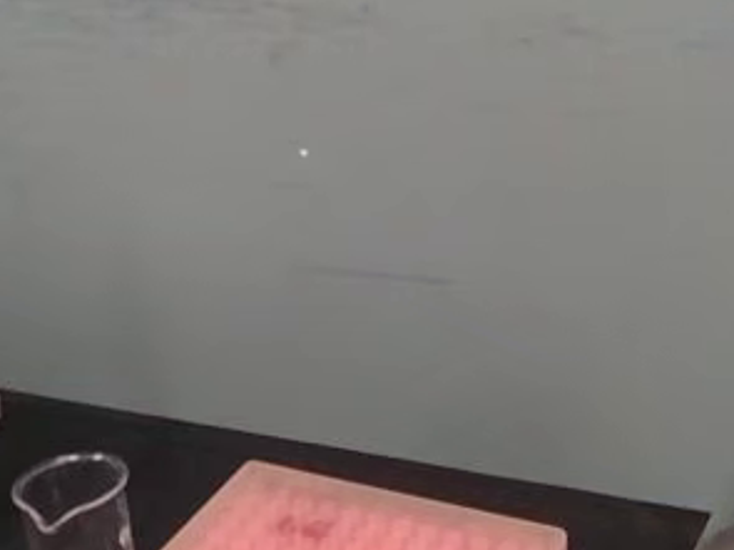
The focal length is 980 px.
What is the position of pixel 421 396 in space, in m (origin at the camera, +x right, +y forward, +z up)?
(0.042, 0.742, -0.092)

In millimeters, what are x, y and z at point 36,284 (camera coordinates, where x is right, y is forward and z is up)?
(-278, 832, -8)

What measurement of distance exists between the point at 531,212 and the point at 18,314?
1.510 feet

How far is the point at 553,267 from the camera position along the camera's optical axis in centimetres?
66.5

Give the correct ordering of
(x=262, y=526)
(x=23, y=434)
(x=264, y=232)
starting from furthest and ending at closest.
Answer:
(x=264, y=232) → (x=23, y=434) → (x=262, y=526)

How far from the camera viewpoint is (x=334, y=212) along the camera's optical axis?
70.8 cm

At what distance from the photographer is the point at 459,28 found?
2.052 ft

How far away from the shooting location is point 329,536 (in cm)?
31.0

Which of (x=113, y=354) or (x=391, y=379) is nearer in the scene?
(x=391, y=379)

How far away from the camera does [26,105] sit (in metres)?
0.77

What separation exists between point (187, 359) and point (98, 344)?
0.09m

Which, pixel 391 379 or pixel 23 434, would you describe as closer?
pixel 23 434

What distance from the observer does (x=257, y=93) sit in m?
0.69

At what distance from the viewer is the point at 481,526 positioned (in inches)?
12.28

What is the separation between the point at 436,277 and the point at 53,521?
0.39 meters

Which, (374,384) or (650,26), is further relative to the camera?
(374,384)

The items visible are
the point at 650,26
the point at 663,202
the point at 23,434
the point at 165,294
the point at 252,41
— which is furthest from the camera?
the point at 165,294

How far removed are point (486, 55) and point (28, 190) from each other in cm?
39.5

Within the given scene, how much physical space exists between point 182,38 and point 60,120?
13.2 cm

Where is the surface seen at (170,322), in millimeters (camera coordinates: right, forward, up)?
(-159, 798, -38)

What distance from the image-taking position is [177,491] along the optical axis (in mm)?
426

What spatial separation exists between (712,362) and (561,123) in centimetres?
19.1

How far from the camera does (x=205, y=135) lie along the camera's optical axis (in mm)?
721
